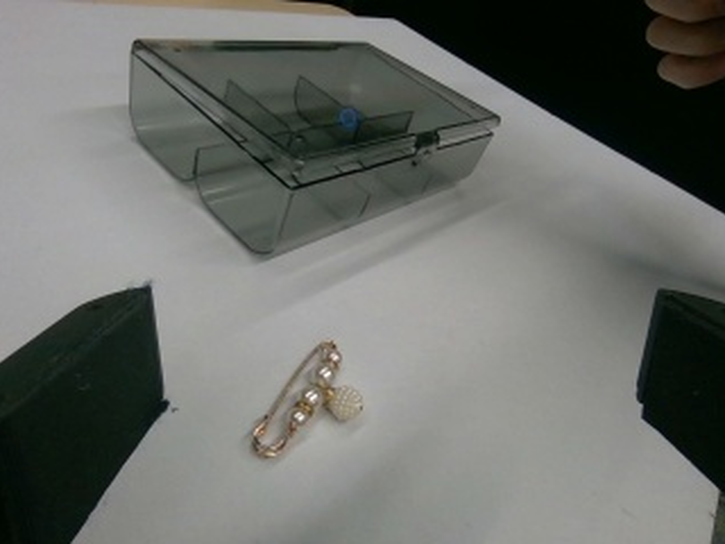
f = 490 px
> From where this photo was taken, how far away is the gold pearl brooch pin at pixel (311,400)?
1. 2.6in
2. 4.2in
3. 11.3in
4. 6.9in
4
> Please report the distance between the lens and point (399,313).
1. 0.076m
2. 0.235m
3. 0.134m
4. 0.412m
2
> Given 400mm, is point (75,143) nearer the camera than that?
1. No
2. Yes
2
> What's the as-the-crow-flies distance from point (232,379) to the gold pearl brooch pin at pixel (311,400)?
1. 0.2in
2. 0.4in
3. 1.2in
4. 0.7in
3
